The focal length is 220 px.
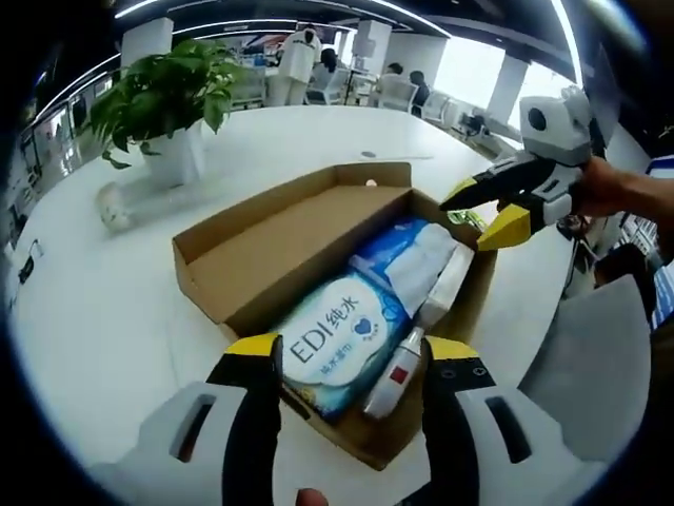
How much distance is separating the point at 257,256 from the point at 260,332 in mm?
76

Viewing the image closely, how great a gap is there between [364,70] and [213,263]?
4.53 meters

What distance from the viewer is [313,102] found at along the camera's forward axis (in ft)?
8.37

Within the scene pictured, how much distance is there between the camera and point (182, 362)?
0.17 m

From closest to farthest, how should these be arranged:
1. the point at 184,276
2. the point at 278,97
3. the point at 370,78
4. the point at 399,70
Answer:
the point at 184,276 → the point at 278,97 → the point at 399,70 → the point at 370,78

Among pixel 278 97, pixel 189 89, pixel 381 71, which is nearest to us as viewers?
pixel 189 89

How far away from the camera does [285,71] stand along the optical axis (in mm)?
1985

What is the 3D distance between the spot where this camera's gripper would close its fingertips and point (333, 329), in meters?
0.06

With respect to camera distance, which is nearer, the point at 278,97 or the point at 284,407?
the point at 284,407

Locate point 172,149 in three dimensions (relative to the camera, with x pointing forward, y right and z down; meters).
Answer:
(0.301, -0.334, -0.183)

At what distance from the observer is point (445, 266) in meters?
0.25

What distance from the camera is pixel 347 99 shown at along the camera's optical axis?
11.400ft

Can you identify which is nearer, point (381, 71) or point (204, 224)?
point (204, 224)

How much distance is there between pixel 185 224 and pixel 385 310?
337mm

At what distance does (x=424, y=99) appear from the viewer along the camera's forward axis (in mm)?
2916

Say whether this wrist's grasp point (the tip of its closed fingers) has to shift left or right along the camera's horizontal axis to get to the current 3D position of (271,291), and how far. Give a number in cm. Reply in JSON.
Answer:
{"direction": "left", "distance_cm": 5.8}

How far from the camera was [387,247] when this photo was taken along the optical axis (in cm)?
26.2

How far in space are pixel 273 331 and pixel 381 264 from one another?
0.13 m

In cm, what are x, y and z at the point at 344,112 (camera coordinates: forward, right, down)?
(88.4, -0.8, -59.7)

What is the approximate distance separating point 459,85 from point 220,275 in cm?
618.6

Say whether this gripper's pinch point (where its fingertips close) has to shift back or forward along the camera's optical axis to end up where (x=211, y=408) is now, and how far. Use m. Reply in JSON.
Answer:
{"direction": "back", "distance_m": 0.080}

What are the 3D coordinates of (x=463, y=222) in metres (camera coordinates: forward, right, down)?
(0.276, 0.160, -0.030)

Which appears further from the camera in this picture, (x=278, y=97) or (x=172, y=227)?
(x=278, y=97)

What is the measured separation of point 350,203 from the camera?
29.7 centimetres

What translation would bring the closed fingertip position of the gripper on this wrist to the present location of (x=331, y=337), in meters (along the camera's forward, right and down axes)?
(0.051, -0.010, 0.027)

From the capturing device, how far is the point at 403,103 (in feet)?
9.23

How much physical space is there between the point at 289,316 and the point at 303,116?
2.646 feet
